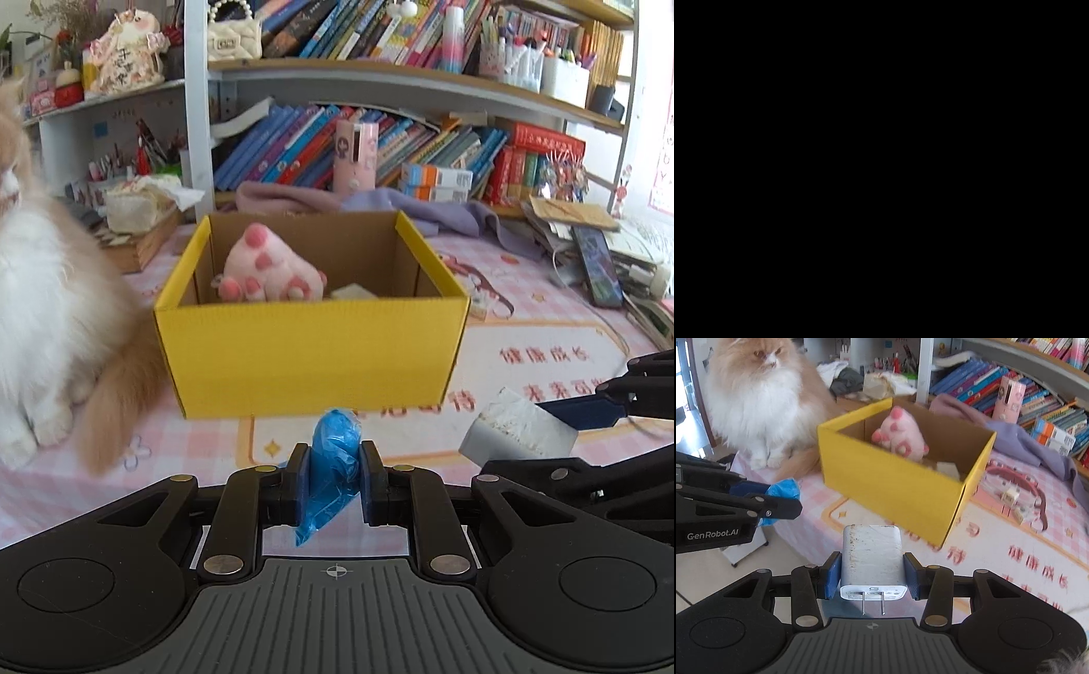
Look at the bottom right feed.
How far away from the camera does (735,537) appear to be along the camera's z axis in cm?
10.3

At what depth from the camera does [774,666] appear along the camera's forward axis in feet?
0.119

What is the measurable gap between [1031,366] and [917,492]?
0.768 metres

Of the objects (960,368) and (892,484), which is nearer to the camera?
(892,484)

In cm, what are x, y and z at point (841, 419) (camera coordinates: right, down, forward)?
(-6.8, -14.6, 34.7)

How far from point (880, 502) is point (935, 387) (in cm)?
63.5

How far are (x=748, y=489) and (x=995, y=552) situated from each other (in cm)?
33.5

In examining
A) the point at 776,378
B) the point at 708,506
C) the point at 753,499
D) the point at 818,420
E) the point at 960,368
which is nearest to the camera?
the point at 708,506

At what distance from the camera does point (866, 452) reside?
11.32 inches

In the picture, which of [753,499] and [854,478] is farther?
[854,478]

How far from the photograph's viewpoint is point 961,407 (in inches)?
22.99

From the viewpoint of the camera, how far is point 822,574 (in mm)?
100

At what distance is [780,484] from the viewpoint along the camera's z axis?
0.565 ft

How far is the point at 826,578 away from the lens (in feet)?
0.323

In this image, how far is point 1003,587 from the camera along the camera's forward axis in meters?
0.073

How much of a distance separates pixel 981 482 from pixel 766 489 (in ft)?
1.345

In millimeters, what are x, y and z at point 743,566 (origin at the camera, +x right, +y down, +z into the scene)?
(-754, 336, 994)

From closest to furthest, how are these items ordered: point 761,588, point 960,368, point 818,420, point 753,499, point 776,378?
point 761,588 → point 753,499 → point 776,378 → point 818,420 → point 960,368

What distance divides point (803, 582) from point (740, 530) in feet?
0.191

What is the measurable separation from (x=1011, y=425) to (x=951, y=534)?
16.58 inches

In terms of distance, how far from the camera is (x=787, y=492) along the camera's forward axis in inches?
6.77

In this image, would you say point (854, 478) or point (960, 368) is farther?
point (960, 368)

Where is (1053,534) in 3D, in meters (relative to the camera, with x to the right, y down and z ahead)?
(0.343, 0.057, 0.336)
